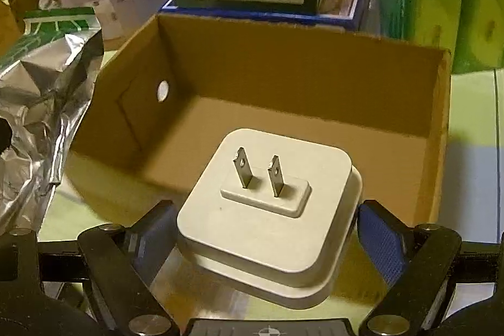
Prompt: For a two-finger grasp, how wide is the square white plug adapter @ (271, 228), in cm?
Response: 5.3 cm

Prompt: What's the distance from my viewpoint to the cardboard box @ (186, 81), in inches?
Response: 20.6 in

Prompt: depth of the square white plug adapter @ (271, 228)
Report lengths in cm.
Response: 12.2 cm

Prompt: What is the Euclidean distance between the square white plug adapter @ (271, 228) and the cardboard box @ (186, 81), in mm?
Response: 422 mm

